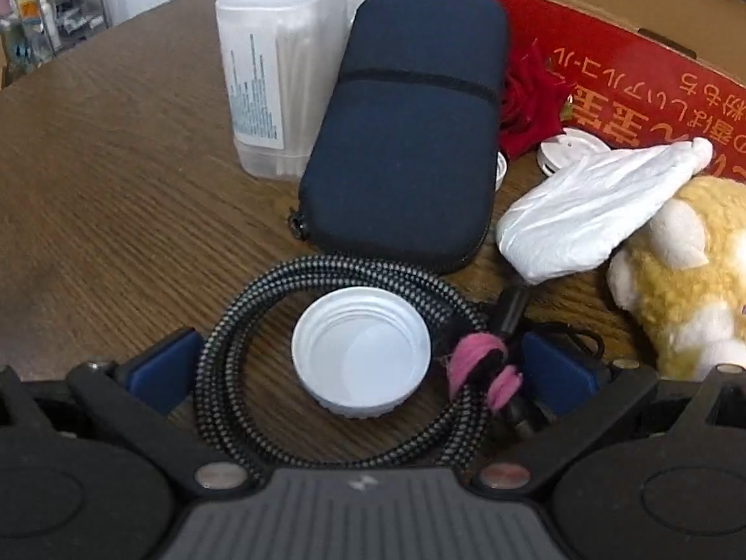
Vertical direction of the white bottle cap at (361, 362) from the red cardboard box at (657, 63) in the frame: down
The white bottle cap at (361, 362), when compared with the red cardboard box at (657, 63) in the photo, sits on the left.
